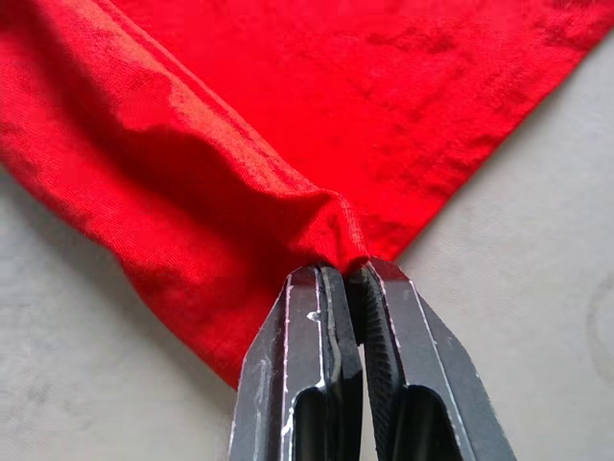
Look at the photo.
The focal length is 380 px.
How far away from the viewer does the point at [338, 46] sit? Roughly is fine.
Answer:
13 cm
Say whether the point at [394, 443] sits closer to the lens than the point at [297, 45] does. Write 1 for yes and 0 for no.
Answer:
1
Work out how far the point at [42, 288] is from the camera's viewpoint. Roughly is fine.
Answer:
12 cm
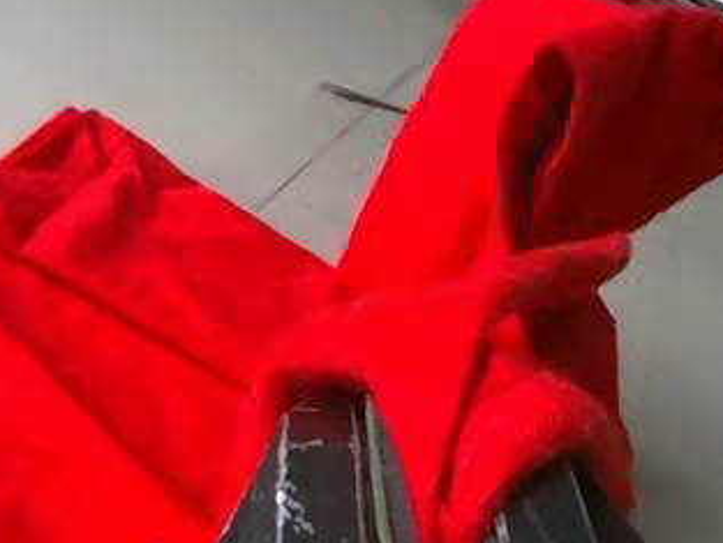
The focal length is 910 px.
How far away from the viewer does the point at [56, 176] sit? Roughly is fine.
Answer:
28 cm
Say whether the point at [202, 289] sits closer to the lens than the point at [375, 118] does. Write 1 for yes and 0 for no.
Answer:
1
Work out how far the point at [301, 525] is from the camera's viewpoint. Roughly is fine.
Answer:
6 cm
